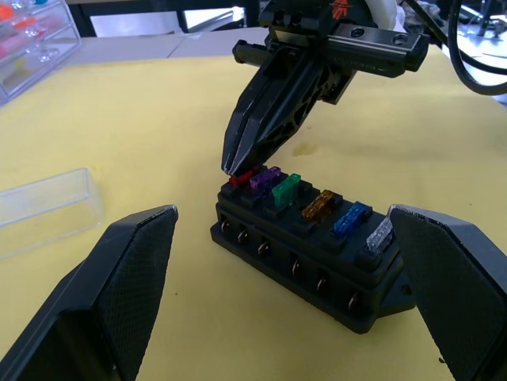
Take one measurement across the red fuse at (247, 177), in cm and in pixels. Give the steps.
Actual span ~ 1.5 cm
Endpoints: (231, 184), (257, 173)
Span in the image = sqrt((257 - 231)**2 + (184 - 173)**2) = 28 px
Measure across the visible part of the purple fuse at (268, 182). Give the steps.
Actual span ~ 1.7 cm
Endpoints: (252, 190), (280, 177)
Span in the image = sqrt((280 - 252)**2 + (190 - 177)**2) = 31 px
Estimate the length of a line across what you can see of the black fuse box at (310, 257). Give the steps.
Actual span ~ 5.2 cm
Endpoints: (290, 290), (347, 201)
Span in the image = sqrt((347 - 290)**2 + (290 - 201)**2) = 106 px
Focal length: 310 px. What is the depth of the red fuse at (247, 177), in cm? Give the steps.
Depth = focal length * actual span / span in the image = 310 * 1.5 / 28 = 16.6 cm
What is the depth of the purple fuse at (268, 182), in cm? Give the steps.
Depth = focal length * actual span / span in the image = 310 * 1.7 / 31 = 17.0 cm
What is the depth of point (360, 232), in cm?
13.9
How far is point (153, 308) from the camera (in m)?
0.079
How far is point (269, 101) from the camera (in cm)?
16.2
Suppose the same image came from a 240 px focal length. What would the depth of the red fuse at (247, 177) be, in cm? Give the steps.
Depth = focal length * actual span / span in the image = 240 * 1.5 / 28 = 12.9 cm
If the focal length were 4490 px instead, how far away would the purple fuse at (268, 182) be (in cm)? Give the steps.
Depth = focal length * actual span / span in the image = 4490 * 1.7 / 31 = 246.2 cm
